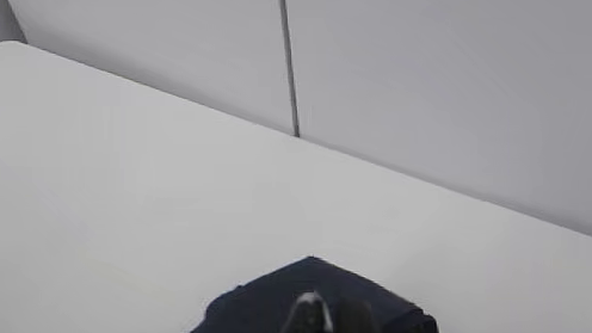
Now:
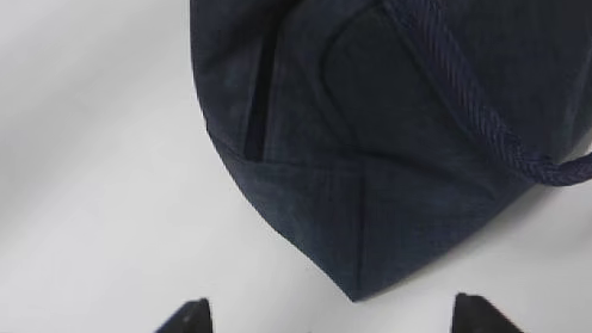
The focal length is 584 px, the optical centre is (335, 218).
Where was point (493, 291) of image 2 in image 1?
out of view
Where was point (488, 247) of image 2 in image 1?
out of view
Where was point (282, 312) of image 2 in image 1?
out of view
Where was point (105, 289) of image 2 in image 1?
out of view
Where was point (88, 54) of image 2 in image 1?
out of view
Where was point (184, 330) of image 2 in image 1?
on the gripper
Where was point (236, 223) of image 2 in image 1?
out of view
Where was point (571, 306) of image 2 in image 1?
out of view
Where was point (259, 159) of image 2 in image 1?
out of view
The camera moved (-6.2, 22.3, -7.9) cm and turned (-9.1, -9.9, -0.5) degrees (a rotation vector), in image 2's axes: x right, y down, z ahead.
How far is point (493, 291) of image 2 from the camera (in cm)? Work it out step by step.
Match in image 1: out of view, so can't triangulate
Depth ≈ 32.3 cm
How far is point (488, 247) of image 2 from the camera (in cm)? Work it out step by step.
Match in image 1: out of view, so can't triangulate
Depth ≈ 33.8 cm
